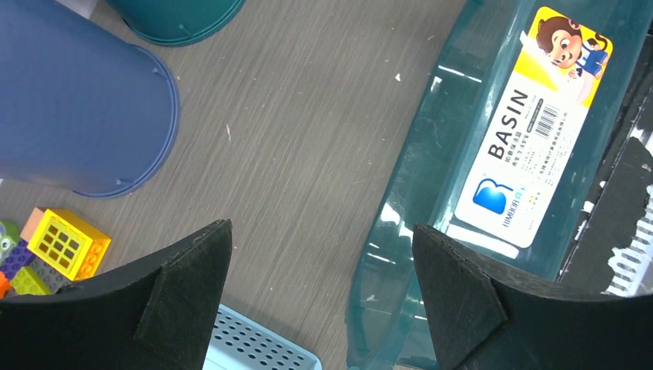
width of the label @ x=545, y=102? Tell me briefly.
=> That'd be about 4.8cm.
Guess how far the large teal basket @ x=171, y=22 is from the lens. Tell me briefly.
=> 45.2cm, roughly.
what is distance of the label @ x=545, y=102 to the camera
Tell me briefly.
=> It's roughly 17.7cm from the lens.
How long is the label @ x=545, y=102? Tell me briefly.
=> I'd guess 12.3cm.
